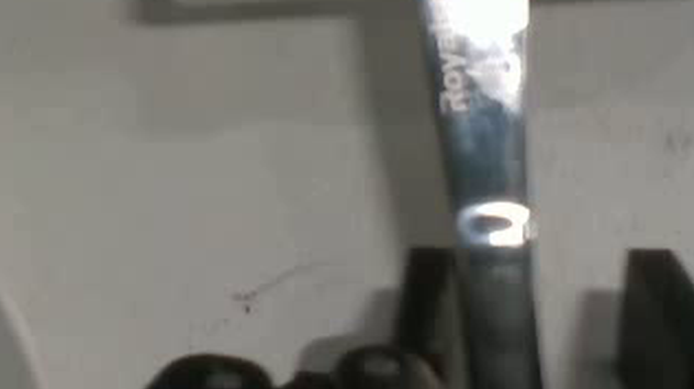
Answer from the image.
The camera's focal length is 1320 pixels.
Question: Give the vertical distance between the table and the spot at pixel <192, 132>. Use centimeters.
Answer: 0.0

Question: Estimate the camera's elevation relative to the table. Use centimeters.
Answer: 20.8

